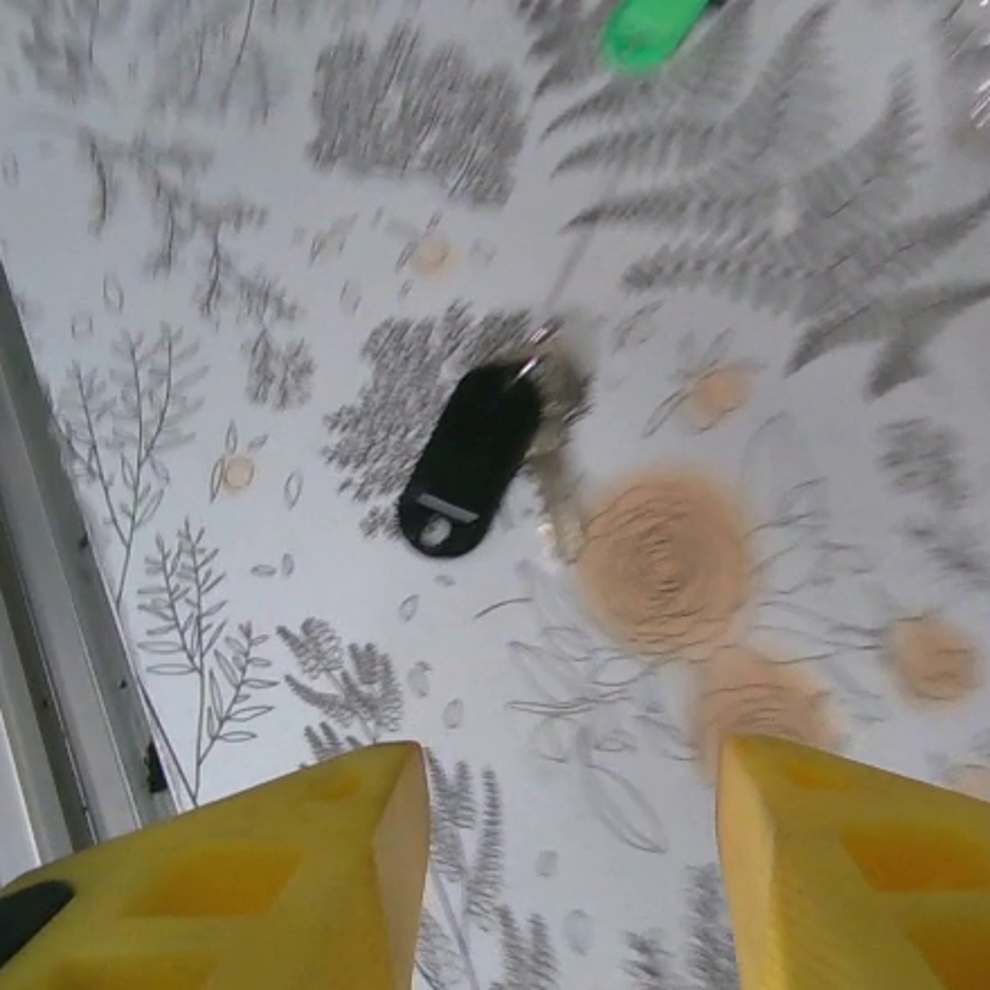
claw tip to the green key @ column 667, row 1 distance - 22 centimeters
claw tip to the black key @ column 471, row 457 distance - 11 centimeters
